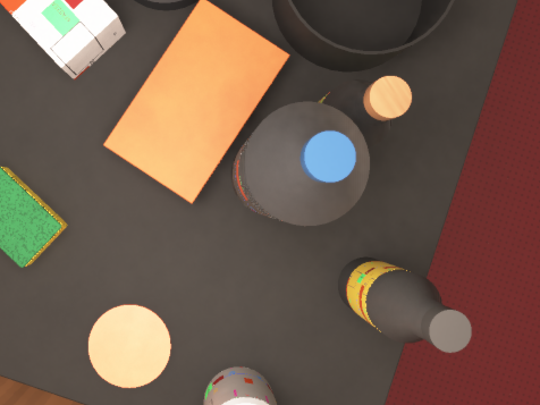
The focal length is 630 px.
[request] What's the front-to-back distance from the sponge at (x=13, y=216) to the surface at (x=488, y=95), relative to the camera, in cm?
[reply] 85.7 cm.
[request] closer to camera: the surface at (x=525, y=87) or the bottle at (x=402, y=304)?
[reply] The bottle at (x=402, y=304).
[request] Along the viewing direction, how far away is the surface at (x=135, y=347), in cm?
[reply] 66.2 cm.
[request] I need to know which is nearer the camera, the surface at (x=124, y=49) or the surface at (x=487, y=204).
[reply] The surface at (x=124, y=49).
